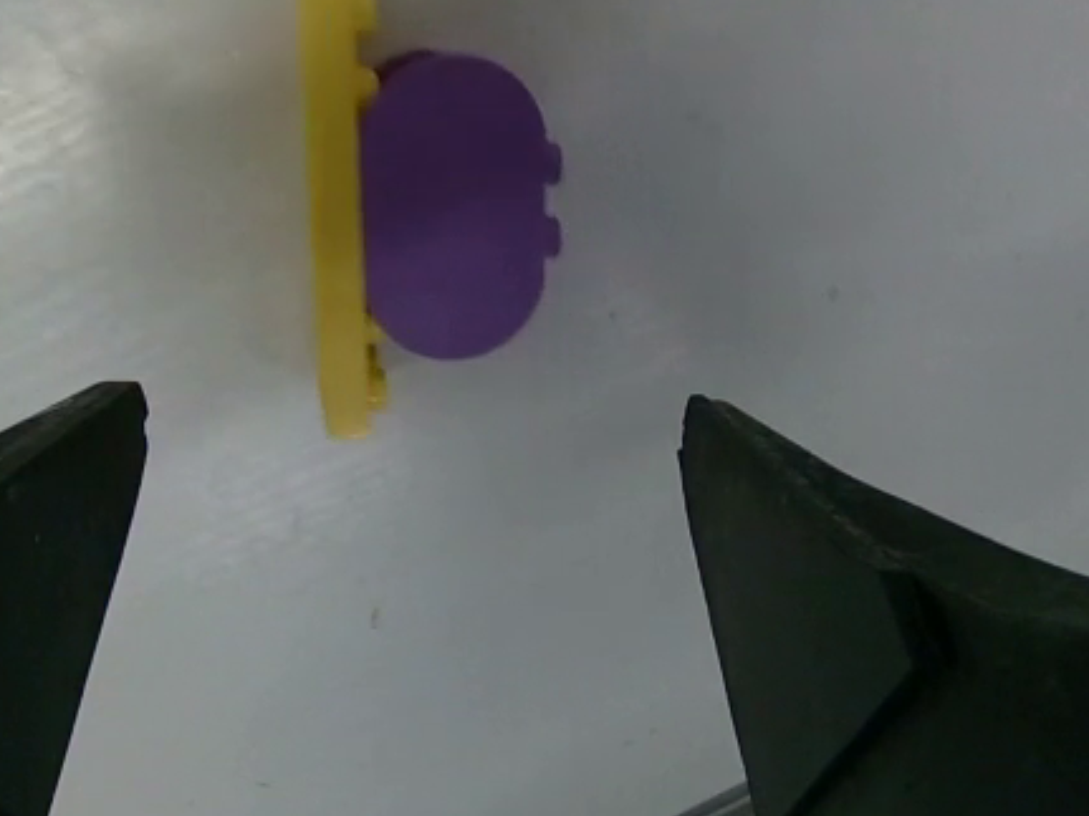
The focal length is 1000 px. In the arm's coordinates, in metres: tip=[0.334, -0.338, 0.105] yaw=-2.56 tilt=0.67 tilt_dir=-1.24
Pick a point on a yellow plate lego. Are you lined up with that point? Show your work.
Yellow plate lego: pixel (337, 8)
Going straight down, the gripper lands at: (364, 320)
Offset right in the picture ≈ -0.004 m
Offset up in the picture ≈ 0.061 m
Picture right, in the arm's axes = (cos(yaw), sin(yaw)) = (cos(-2.56), sin(-2.56)) = (-0.836, -0.549)
Picture up, in the arm's axes = (-sin(yaw), cos(yaw)) = (0.549, -0.836)
Move = offset right · picture right + offset up · picture up = -0.004 · (-0.836, -0.549) + 0.061 · (0.549, -0.836) = (0.037, -0.049) m
New position = tip + move = (0.334, -0.338) + (0.037, -0.049) = (0.371, -0.387) m
Distance to move = √(0.037² + (-0.049)²) = 0.061 m
Lined up (within 0.02 m)? 0.061 ≥ 0.02, so no
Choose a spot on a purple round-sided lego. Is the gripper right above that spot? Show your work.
Purple round-sided lego: pixel (461, 160)
Going straight down, the gripper lands at: (364, 320)
Offset right in the picture ≈ 0.019 m
Offset up in the picture ≈ 0.033 m
Picture right, in the arm's axes = (cos(yaw), sin(yaw)) = (cos(-2.56), sin(-2.56)) = (-0.836, -0.549)
Picture up, in the arm's axes = (-sin(yaw), cos(yaw)) = (0.549, -0.836)
Move = offset right · picture right + offset up · picture up = 0.019 · (-0.836, -0.549) + 0.033 · (0.549, -0.836) = (0.002, -0.038) m
New position = tip + move = (0.334, -0.338) + (0.002, -0.038) = (0.336, -0.376) m
Distance to move = √(0.002² + (-0.038)²) = 0.038 m
Lined up (within 0.02 m)? 0.038 ≥ 0.02, so no
